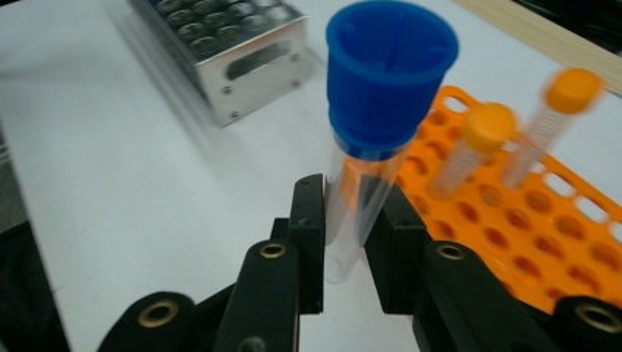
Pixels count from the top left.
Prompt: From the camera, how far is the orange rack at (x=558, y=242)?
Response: 7 inches

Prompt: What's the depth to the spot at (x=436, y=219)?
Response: 8 inches

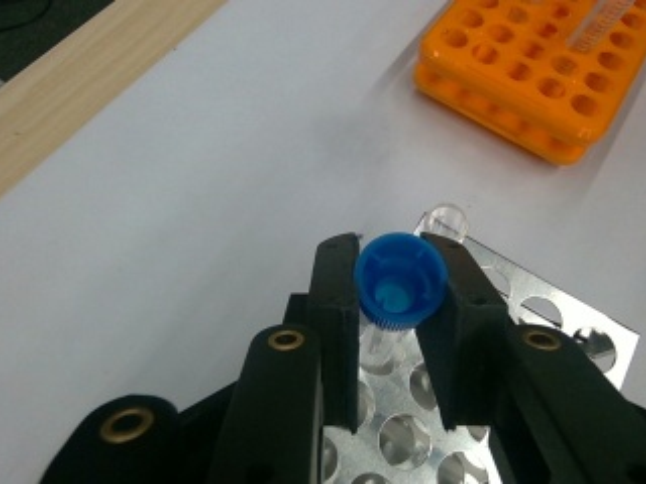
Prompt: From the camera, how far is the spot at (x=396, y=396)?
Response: 6 inches

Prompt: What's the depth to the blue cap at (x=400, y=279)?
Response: 4 inches

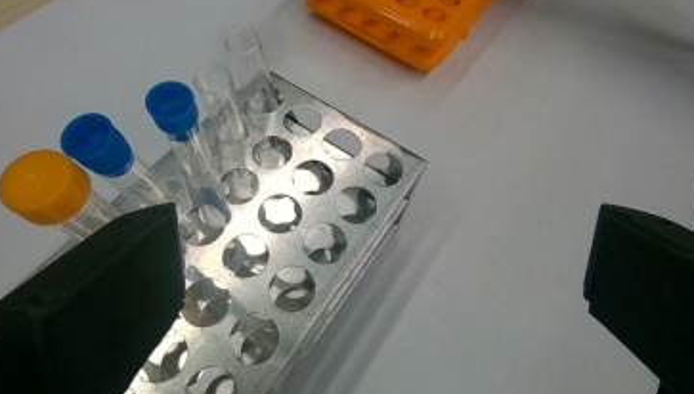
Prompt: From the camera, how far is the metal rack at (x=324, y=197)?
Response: 7 inches

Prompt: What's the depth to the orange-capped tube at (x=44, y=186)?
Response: 5 inches

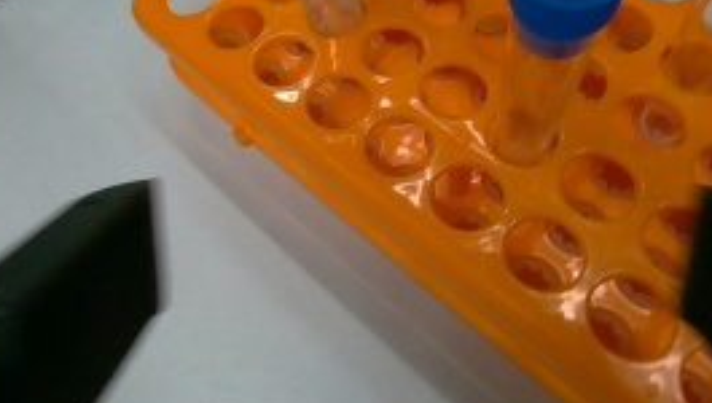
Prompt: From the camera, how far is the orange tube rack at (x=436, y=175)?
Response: 6 inches

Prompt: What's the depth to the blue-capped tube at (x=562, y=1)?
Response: 3 inches

